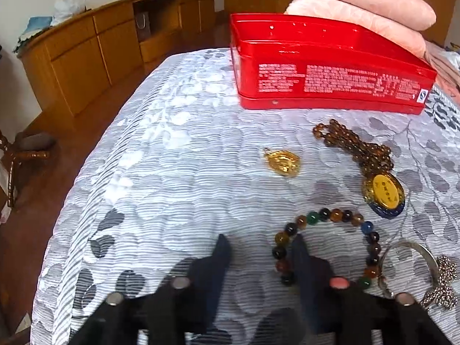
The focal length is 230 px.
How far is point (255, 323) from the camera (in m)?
0.098
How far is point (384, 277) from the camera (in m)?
0.112
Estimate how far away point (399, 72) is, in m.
0.186
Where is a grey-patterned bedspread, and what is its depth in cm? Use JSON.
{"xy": [178, 172], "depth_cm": 15.8}
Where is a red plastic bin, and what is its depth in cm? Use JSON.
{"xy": [288, 60], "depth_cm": 17.2}
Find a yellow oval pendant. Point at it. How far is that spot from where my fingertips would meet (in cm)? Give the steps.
Where the fingertips would meet: pixel (260, 246), depth: about 13.1 cm
Yellow oval pendant: pixel (284, 162), depth: about 16.0 cm
Ahead = object depth - fingertip depth = 16.0 - 13.1 = 2.9 cm
Right of the fingertips: about 1.7 cm
Down from the fingertips: about -5.3 cm
Distance = sqrt(ahead^2 + right^2 + down^2) = sqrt(2.9^2 + 1.7^2 + (-5.3)^2) = 6.3 cm
